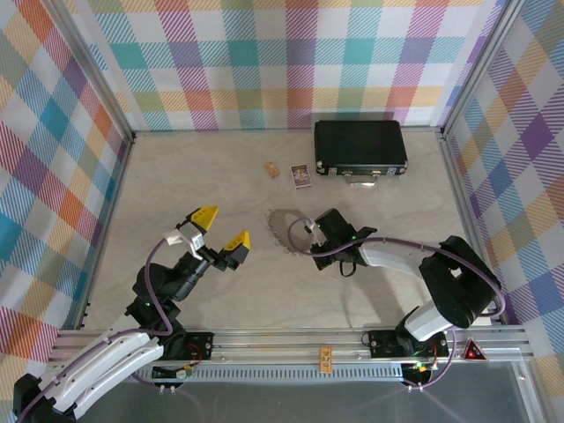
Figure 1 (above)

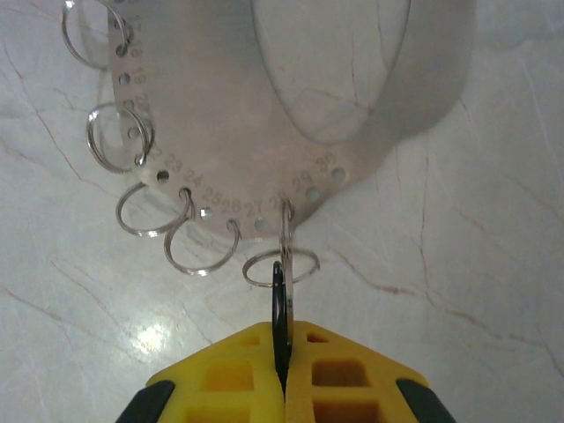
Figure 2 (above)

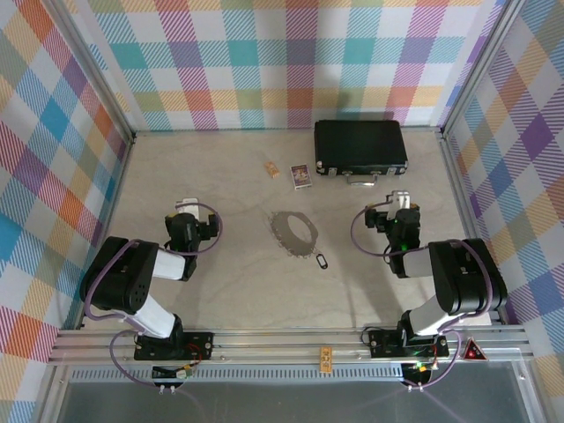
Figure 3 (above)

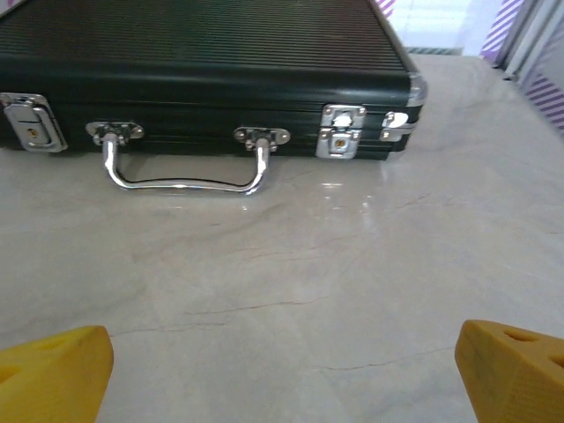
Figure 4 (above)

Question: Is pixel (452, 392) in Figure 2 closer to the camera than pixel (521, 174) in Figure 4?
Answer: yes

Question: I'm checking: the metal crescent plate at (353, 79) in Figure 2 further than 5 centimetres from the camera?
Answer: yes

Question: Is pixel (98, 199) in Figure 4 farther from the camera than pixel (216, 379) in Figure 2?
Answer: yes

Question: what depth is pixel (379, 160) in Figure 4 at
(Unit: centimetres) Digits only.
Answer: 25.8

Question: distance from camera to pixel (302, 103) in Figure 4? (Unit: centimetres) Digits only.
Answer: 21.0

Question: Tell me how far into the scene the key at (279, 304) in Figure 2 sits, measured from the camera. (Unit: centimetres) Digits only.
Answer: 7.3

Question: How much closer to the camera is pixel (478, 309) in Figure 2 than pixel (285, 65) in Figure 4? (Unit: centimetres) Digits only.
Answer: 11.0

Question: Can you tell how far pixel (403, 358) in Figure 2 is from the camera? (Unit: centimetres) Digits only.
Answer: 10.5

